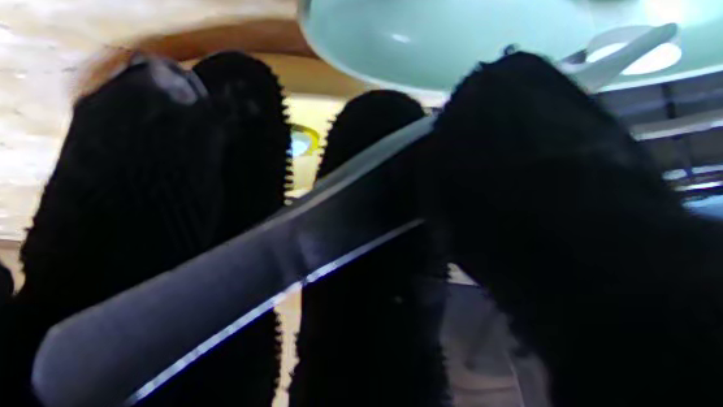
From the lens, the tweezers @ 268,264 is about 8 cm away.
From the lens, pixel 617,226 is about 7 cm away.
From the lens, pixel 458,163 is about 8 cm away.
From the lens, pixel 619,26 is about 16 cm away.
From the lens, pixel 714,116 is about 20 cm away.
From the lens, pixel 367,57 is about 14 cm away.
